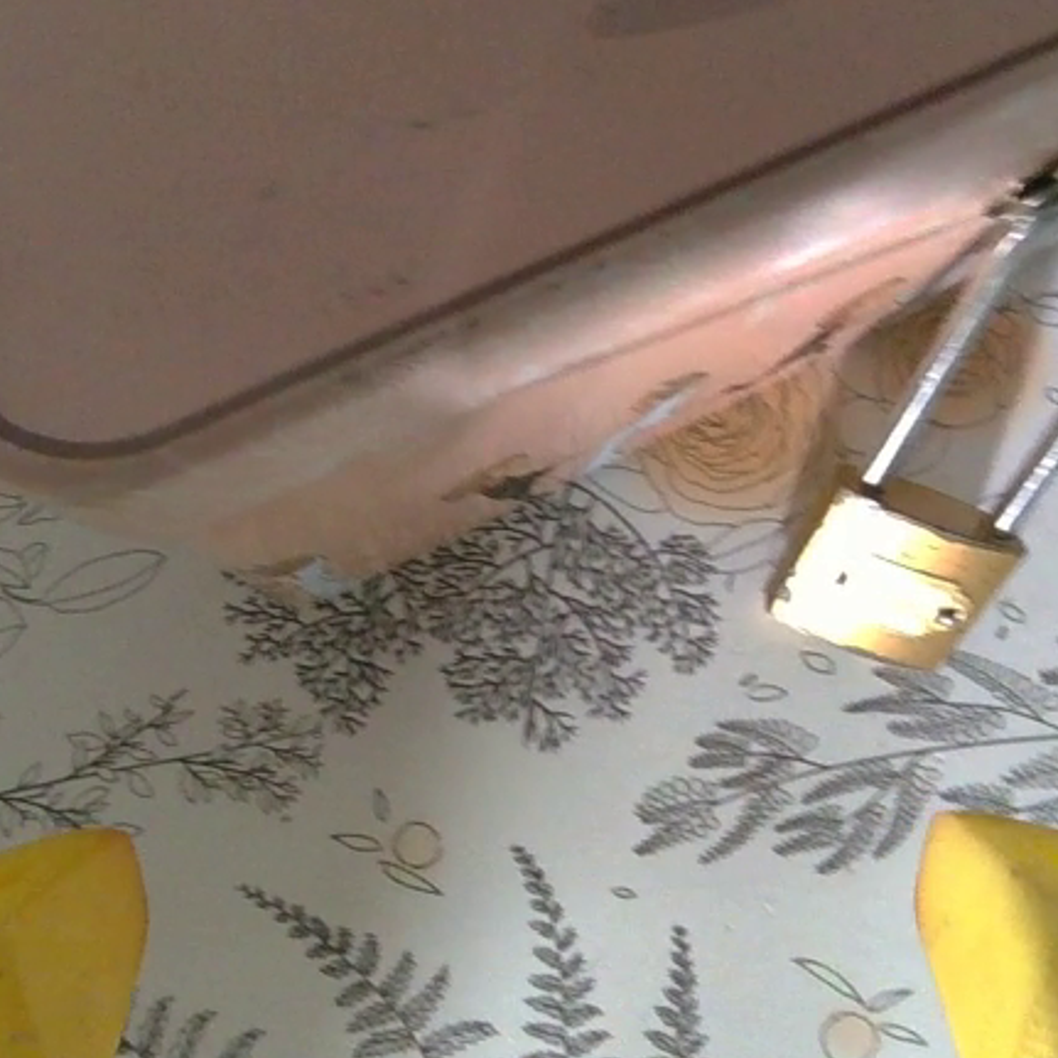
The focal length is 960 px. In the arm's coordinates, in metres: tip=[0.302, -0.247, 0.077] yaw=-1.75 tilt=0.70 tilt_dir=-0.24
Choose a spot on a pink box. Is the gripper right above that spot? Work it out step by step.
Pink box: pixel (455, 153)
Spot straight below the gripper: (509, 828)
Offset right in the picture ≈ -0.006 m
Offset up in the picture ≈ 0.061 m
Picture right, in the arm's axes = (cos(yaw), sin(yaw)) = (cos(-1.75), sin(-1.75)) = (-0.178, -0.984)
Picture up, in the arm's axes = (-sin(yaw), cos(yaw)) = (0.984, -0.178)
Move = offset right × picture right + offset up × picture up = -0.006 × (-0.178, -0.984) + 0.061 × (0.984, -0.178) = (0.061, -0.005) m
New position = tip + move = (0.302, -0.247) + (0.061, -0.005) = (0.363, -0.252) m
Length of the move = √(0.061² + (-0.005)²) = 0.061 m
Lined up (within 0.02 m)? 0.061 ≥ 0.02, so no
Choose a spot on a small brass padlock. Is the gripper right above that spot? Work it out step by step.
Small brass padlock: pixel (897, 575)
Spot straight below the gripper: (509, 828)
Offset right in the picture ≈ 0.058 m
Offset up in the picture ≈ 0.036 m
Picture right, in the arm's axes = (cos(yaw), sin(yaw)) = (cos(-1.75), sin(-1.75)) = (-0.178, -0.984)
Picture up, in the arm's axes = (-sin(yaw), cos(yaw)) = (0.984, -0.178)
Move = offset right × picture right + offset up × picture up = 0.058 × (-0.178, -0.984) + 0.036 × (0.984, -0.178) = (0.025, -0.063) m
New position = tip + move = (0.302, -0.247) + (0.025, -0.063) = (0.327, -0.310) m
Length of the move = √(0.025² + (-0.063)²) = 0.068 m
Lined up (within 0.02 m)? 0.068 ≥ 0.02, so no
